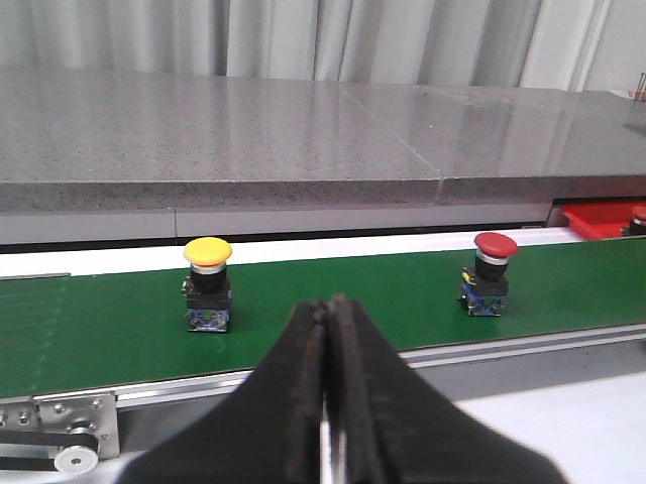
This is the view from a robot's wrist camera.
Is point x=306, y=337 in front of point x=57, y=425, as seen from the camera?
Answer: Yes
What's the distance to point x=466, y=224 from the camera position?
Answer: Around 78.4cm.
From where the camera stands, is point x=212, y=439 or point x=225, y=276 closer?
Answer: Point x=212, y=439 sits closer.
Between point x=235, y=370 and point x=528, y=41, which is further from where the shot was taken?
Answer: Farther: point x=528, y=41
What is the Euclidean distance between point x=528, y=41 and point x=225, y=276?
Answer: Roughly 128.7cm in a straight line.
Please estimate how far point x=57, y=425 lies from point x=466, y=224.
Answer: Straight line: 61.3cm.
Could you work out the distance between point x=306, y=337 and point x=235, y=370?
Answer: It's about 30.7cm.
